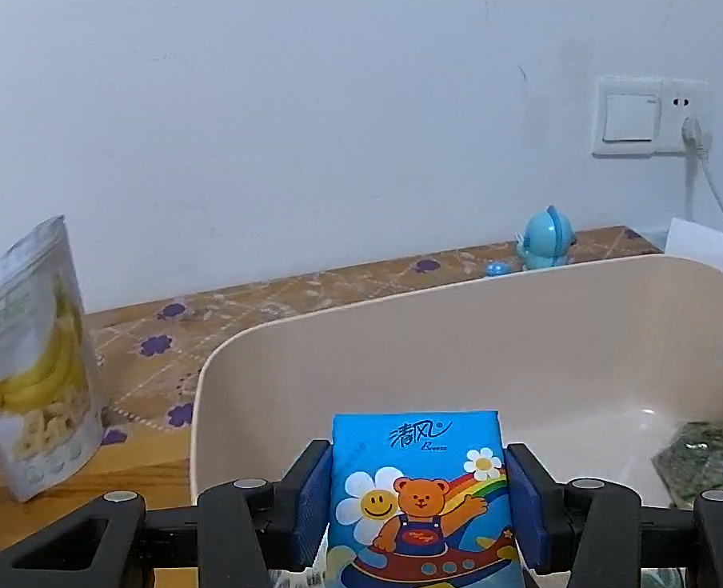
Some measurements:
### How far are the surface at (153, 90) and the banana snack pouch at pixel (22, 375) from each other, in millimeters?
Around 274 mm

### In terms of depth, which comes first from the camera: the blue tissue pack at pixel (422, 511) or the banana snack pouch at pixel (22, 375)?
The blue tissue pack

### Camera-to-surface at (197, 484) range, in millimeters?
Around 197 mm

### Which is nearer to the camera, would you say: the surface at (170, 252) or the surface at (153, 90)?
The surface at (153, 90)

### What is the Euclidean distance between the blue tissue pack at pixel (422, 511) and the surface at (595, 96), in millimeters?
Around 568 mm

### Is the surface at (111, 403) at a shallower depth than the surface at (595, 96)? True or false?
True

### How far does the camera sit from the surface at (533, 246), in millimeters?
Around 533 mm

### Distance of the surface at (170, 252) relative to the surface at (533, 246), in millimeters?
Around 341 mm

